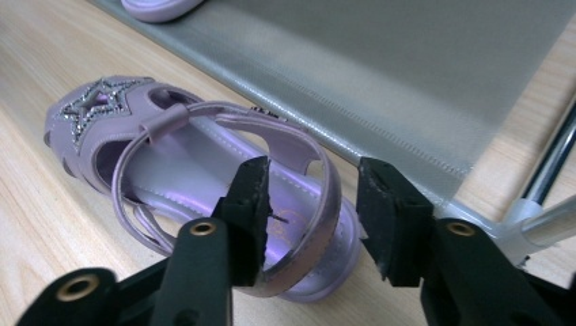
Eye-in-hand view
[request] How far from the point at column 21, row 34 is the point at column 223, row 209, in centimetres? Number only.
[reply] 31.6
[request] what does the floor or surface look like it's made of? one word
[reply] wood
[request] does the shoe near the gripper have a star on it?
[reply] yes, a sparkly one
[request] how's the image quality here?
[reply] Evenly lit and clear enough to make out the stitching, though a bit soft and low-res.
